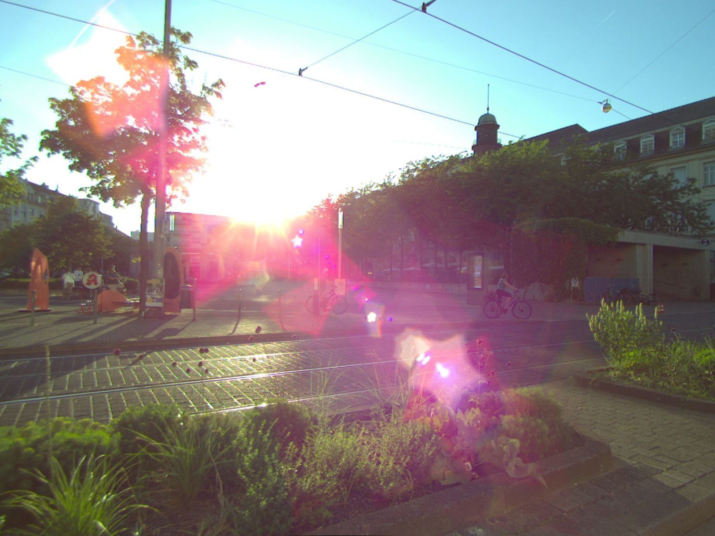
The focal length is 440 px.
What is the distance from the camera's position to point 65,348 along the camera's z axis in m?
8.12

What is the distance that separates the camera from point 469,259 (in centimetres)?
2404

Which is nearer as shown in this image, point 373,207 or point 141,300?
point 141,300

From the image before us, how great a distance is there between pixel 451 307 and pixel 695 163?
52754 mm

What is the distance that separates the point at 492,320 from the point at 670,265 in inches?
1302

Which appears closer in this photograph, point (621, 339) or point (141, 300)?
point (621, 339)

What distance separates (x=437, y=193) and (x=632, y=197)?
650 inches

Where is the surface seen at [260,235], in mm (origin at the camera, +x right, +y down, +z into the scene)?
(-16284, -5213, 73061)

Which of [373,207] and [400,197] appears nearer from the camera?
[400,197]

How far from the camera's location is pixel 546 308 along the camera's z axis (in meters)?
21.6

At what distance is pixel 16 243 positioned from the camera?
51.3 meters

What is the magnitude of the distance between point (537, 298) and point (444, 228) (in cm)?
1037

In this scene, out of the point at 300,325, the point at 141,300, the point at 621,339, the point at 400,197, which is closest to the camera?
the point at 621,339

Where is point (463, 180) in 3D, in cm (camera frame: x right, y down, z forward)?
(920, -734, 3870)

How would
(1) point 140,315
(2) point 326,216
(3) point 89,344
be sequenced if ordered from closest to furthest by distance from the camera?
(3) point 89,344 → (1) point 140,315 → (2) point 326,216

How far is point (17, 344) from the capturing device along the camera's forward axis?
779 cm

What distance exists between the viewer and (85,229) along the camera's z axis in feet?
96.0

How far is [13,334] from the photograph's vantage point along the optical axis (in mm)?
9663

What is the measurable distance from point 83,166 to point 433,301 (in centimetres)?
1680

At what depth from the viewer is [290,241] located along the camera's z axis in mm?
75542

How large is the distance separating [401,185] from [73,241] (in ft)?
90.9

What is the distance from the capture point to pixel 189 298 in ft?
45.4

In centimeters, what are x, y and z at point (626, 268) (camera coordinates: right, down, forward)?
(1919, 6, 3218)
